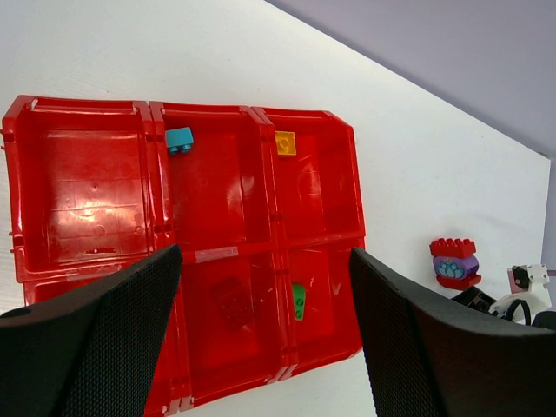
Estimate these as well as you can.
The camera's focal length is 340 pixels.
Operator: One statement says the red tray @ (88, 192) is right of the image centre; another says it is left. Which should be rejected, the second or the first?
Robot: The first.
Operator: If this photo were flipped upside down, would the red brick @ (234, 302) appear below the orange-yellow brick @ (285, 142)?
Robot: No.
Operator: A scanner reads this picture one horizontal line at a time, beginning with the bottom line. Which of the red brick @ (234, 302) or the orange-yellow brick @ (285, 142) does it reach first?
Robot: The red brick.
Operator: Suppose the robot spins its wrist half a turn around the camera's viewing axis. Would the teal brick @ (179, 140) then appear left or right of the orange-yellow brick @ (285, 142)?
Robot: Right.
